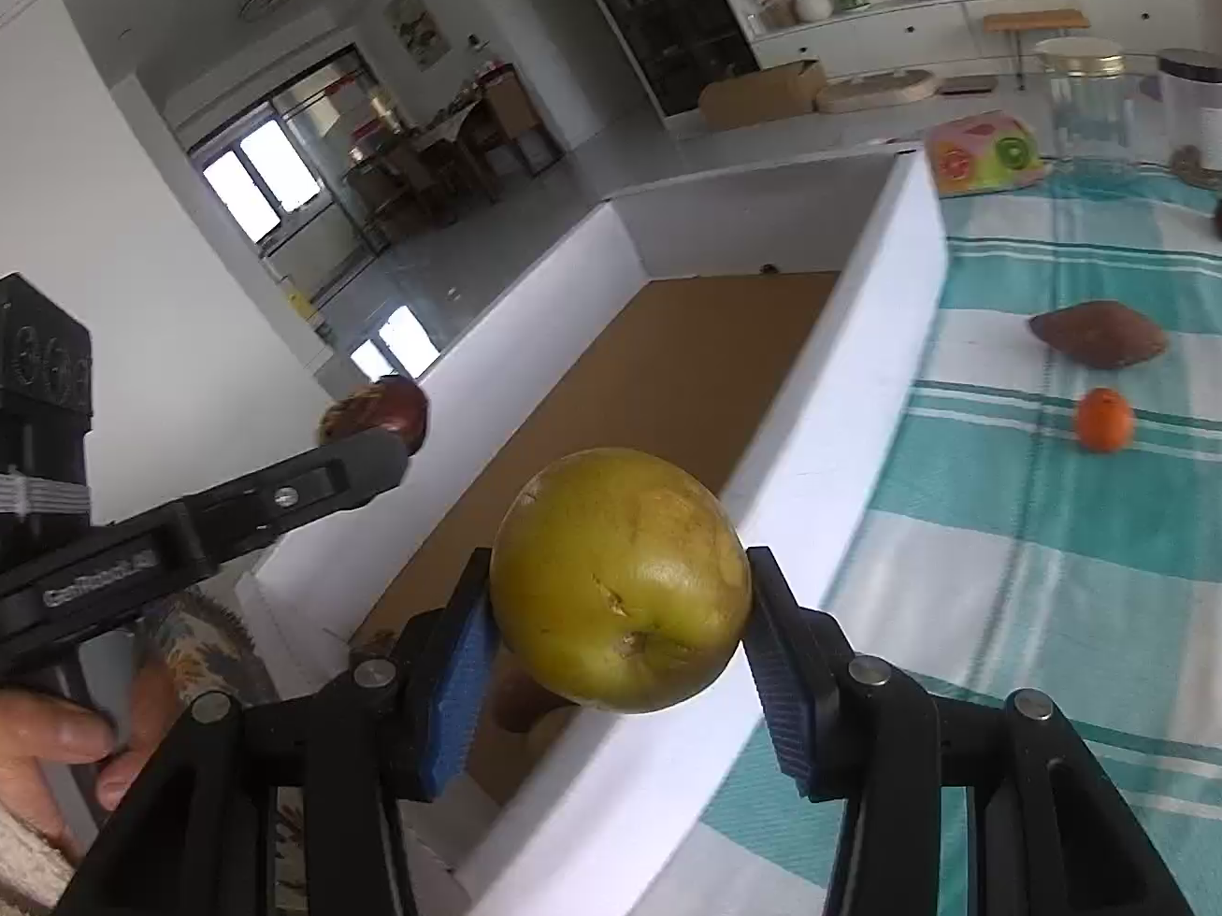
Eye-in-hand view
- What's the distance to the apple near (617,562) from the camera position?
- 8.6 centimeters
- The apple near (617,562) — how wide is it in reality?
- 4.4 centimeters
